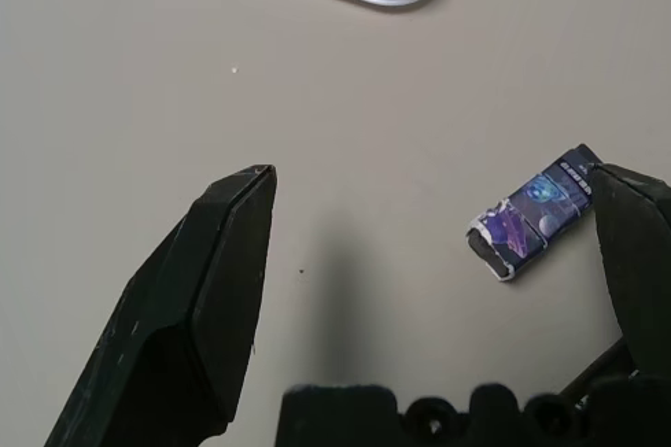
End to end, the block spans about 4.4 centimeters.
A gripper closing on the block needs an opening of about 1.5 centimeters.
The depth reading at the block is 14.7 centimeters.
